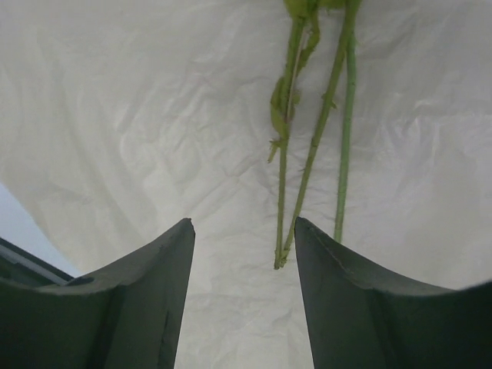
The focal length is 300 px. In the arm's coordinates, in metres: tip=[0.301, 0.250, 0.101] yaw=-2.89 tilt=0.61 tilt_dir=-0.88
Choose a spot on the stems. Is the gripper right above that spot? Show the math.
Stems: at (282, 177)
Going straight down, the gripper lands at: (277, 176)
Offset right in the image ≈ 0.004 m
Offset up in the image ≈ -0.001 m
Image right, in the arm's axes = (cos(yaw), sin(yaw)) = (cos(-2.89), sin(-2.89)) = (-0.969, -0.249)
Image up, in the arm's axes = (-sin(yaw), cos(yaw)) = (0.249, -0.969)
Move = offset right × image right + offset up × image up = 0.004 × (-0.969, -0.249) + (-0.001) × (0.249, -0.969) = (-0.004, 0.000) m
New position = tip + move = (0.301, 0.250) + (-0.004, 0.000) = (0.297, 0.250) m
Length of the move = √((-0.004)² + 0.000²) = 0.004 m
Lined up (within 0.02 m)? 0.004 < 0.02, so yes
